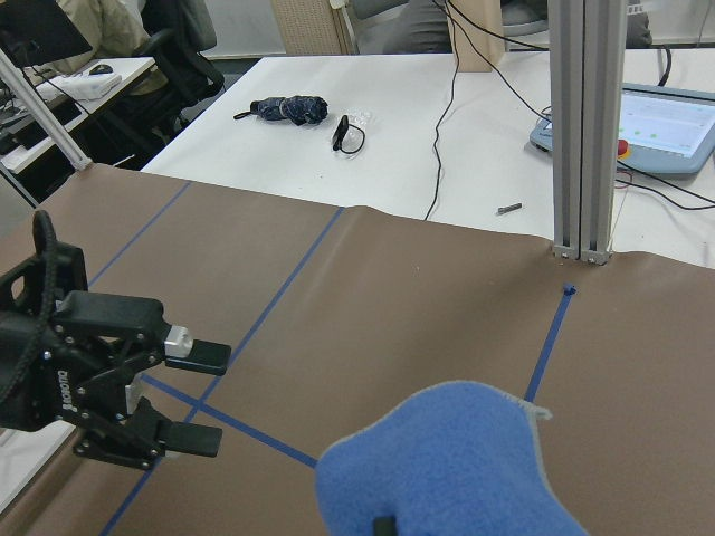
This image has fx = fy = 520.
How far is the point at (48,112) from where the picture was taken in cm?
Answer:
The camera's distance to the point at (48,112) comes out to 119.0 cm.
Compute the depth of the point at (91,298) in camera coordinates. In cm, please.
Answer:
The point at (91,298) sits 35.8 cm from the camera.
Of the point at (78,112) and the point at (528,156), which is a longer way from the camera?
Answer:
Out of the point at (78,112) and the point at (528,156), the one further from the camera is the point at (78,112).
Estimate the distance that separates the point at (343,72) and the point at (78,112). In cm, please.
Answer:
Taking depth into account, the point at (343,72) and the point at (78,112) are 104.5 cm apart.
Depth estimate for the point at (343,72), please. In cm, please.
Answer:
The point at (343,72) sits 146.7 cm from the camera.
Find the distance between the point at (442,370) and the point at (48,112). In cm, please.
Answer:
The real-world distance between the point at (442,370) and the point at (48,112) is approximately 110.3 cm.
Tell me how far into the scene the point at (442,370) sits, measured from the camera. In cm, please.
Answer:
The distance from the camera to the point at (442,370) is 63.2 cm.
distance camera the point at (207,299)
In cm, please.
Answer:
The range from the camera to the point at (207,299) is 84.1 cm.
